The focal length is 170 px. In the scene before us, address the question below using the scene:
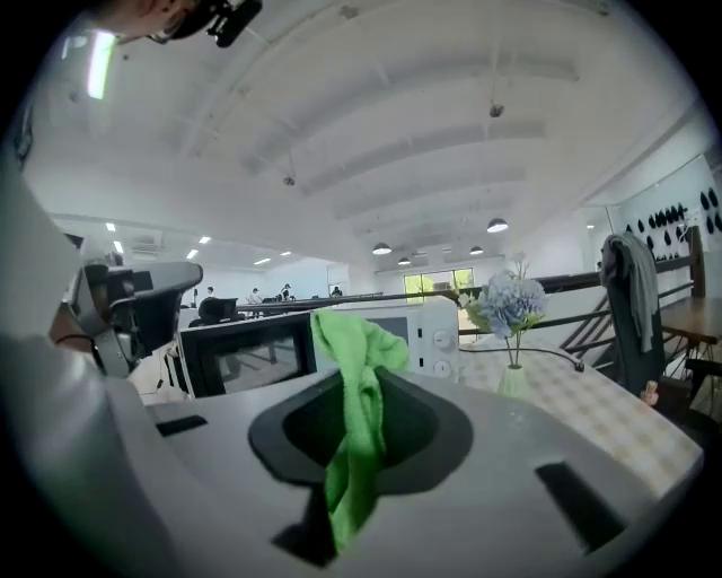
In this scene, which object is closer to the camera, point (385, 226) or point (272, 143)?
point (272, 143)

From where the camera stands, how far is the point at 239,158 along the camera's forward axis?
228.8 cm

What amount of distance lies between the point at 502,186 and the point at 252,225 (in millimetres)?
6158

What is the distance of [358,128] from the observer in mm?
2225

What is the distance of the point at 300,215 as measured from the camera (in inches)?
163.73

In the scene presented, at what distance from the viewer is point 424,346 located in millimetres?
393

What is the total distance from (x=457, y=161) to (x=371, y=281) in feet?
15.760

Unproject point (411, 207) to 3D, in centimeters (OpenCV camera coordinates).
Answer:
(143.0, -219.1, 454.7)

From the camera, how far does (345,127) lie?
2.177 meters

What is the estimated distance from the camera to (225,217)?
268.7 cm

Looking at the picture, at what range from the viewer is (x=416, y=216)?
497.5 cm

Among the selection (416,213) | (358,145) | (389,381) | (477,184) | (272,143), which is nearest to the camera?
(389,381)

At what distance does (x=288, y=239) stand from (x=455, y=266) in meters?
5.764

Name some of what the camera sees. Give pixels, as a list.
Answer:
- cloth (352, 338)

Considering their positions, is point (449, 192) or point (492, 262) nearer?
point (449, 192)

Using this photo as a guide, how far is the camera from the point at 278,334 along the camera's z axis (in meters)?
0.414

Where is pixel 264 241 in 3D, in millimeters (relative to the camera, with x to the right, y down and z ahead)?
(-2296, -985, 3604)

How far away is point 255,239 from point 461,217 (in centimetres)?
590.4
